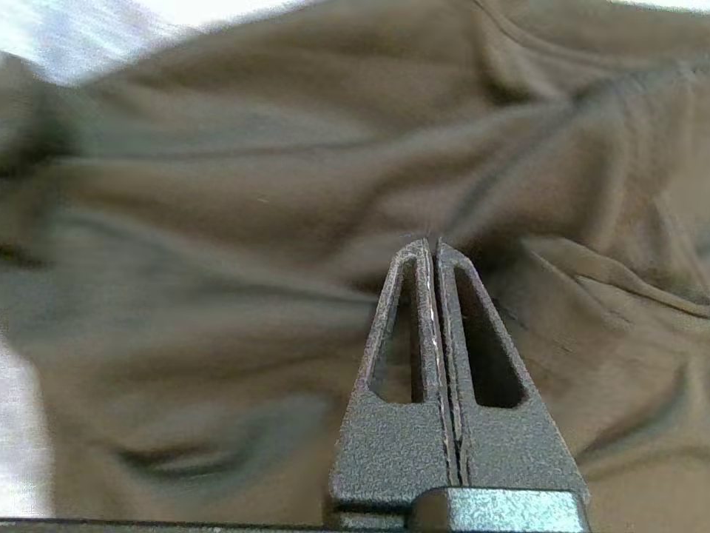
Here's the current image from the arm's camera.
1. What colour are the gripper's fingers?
The gripper's fingers are dark grey.
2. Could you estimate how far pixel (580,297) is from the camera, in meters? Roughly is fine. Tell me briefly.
Maybe 0.15 m.
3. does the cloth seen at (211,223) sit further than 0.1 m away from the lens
Yes
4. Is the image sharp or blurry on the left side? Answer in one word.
Blurry
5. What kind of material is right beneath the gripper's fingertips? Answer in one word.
Fabric
